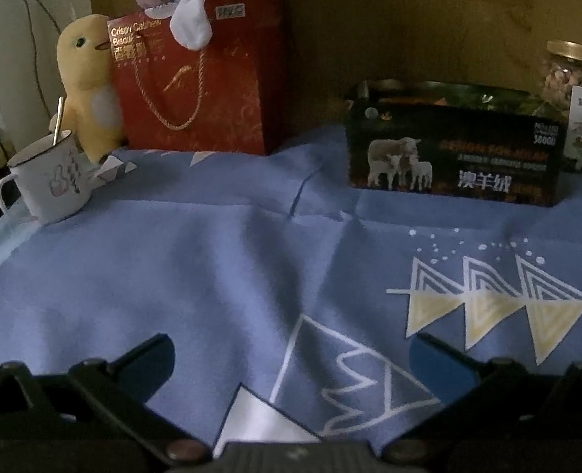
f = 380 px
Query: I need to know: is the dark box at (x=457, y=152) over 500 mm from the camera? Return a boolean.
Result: false
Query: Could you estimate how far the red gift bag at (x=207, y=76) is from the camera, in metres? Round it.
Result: 0.38
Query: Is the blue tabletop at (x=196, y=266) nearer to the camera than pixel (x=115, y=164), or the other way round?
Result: blue tabletop at (x=196, y=266)
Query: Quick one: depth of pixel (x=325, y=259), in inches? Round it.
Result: 10
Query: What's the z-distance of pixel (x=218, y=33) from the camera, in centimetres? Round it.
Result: 35
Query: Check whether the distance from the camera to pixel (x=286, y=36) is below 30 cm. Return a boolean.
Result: false
